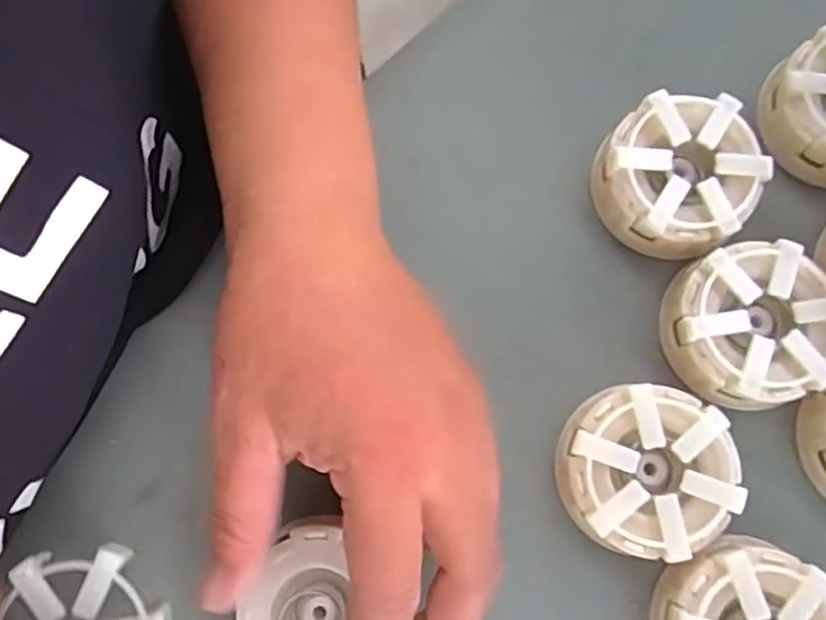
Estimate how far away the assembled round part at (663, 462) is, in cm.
25.3
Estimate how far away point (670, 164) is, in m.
0.26
